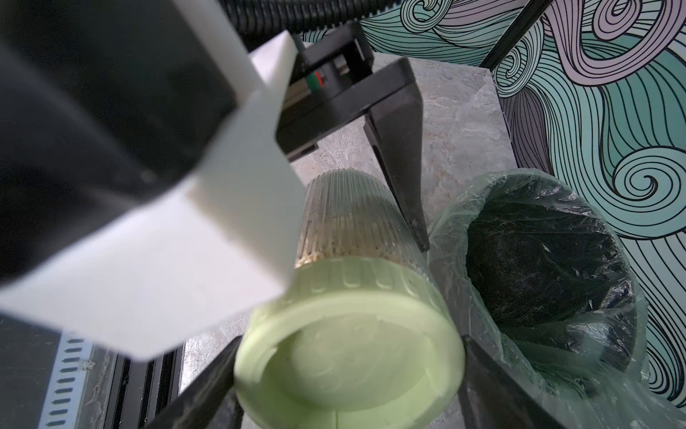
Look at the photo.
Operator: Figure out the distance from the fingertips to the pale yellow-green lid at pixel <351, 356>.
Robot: 0.006 m
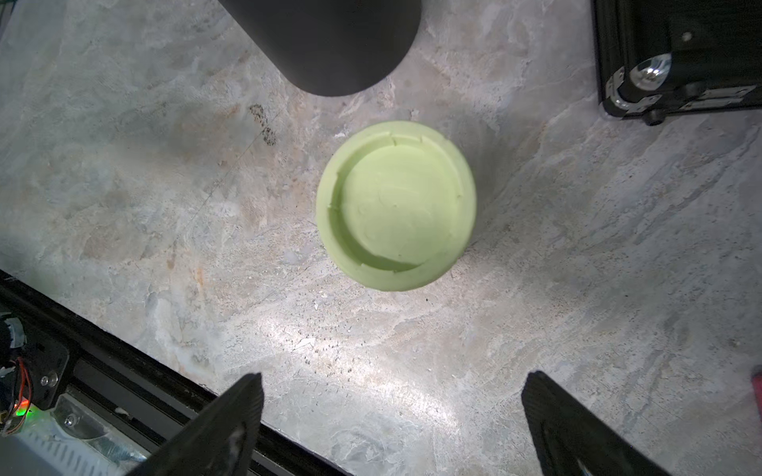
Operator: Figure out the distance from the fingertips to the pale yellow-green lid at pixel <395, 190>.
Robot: 0.084 m
